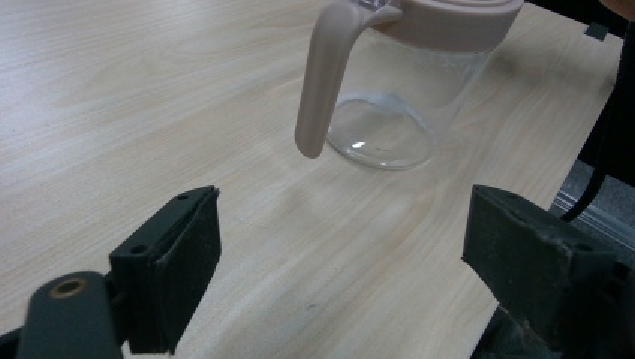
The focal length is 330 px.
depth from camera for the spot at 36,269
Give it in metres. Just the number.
0.129
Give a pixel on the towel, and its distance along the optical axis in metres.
Towel not visible
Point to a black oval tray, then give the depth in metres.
Not found
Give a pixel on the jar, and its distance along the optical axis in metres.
390,112, 0.163 meters
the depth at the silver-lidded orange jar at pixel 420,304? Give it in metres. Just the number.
Not in view
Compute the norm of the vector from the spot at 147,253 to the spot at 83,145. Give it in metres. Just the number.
0.149
